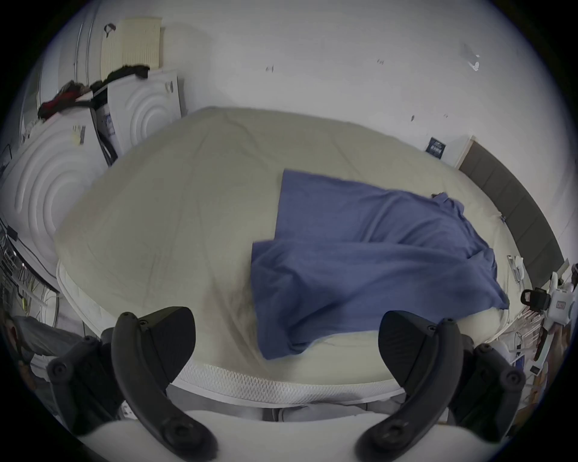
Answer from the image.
Query: depth from camera for the surface at (314,145)
Report lengths in inches.
Result: approximately 19.2 inches
Query: Camera distance of the surface at (254,161)? Report lengths in inches.
Result: approximately 15.2 inches
Query: Identify the one closer to the camera: the surface at (259,275) or the surface at (164,192).
Result: the surface at (259,275)
Query: So how far is the surface at (154,145) from the surface at (254,161)? Report lengths in inches.
Result: approximately 17.2 inches
Query: What's the 3D distance the surface at (324,338) to the surface at (259,275)? Report lengths in inches.
Result: approximately 4.4 inches
Query: What's the z-distance of the surface at (324,338) from the camera? Report lengths in inches.
Result: approximately 6.8 inches
